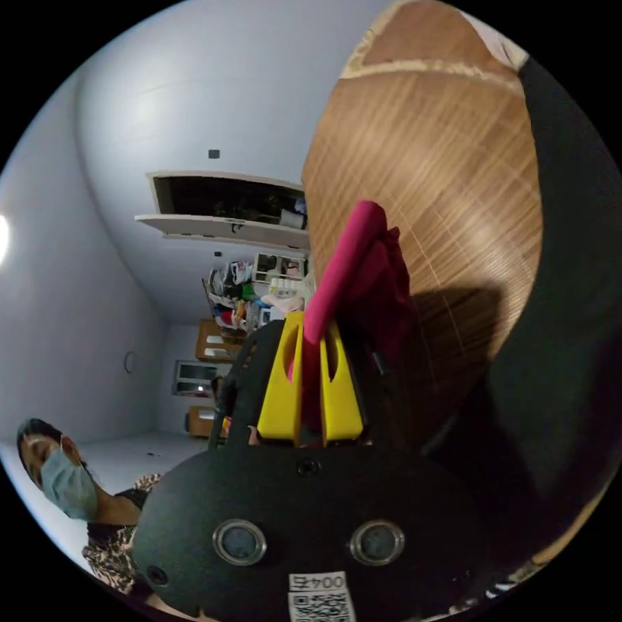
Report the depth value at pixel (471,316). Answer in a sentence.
The camera is 0.25 metres from pixel (471,316).

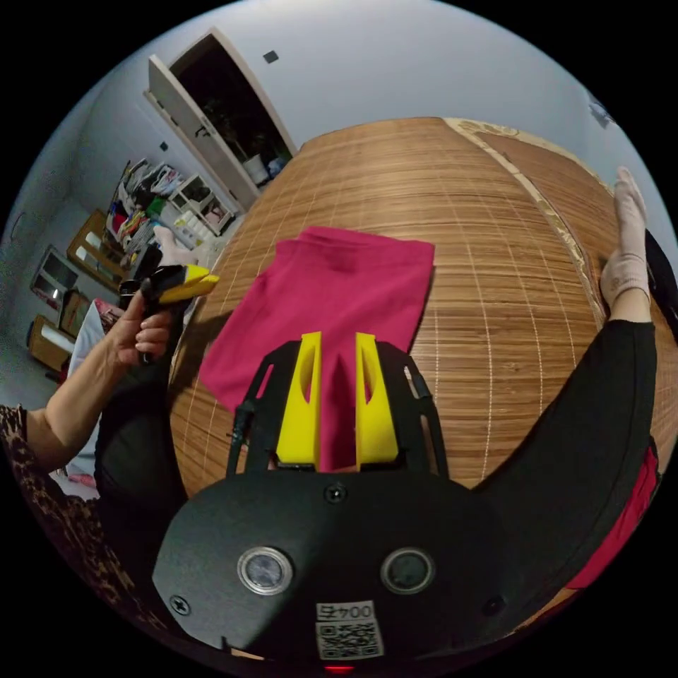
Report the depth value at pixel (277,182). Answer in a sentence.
The camera is 0.65 metres from pixel (277,182).

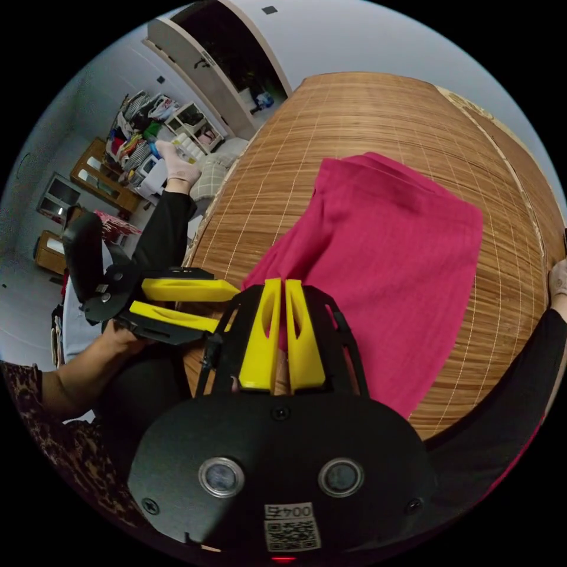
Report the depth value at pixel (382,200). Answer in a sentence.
The camera is 0.23 metres from pixel (382,200).

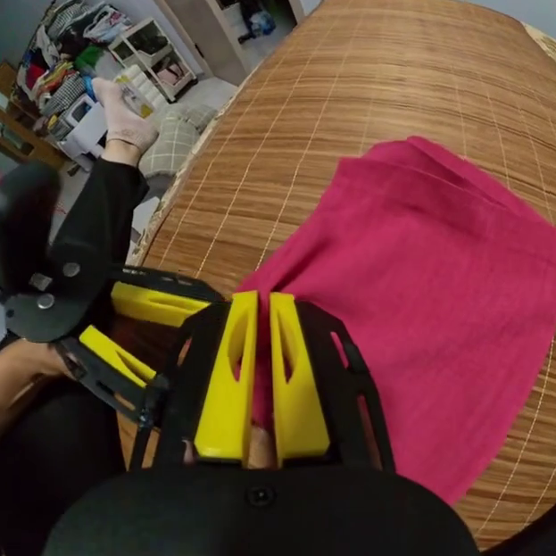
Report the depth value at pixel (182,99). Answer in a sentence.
The camera is 2.12 metres from pixel (182,99).

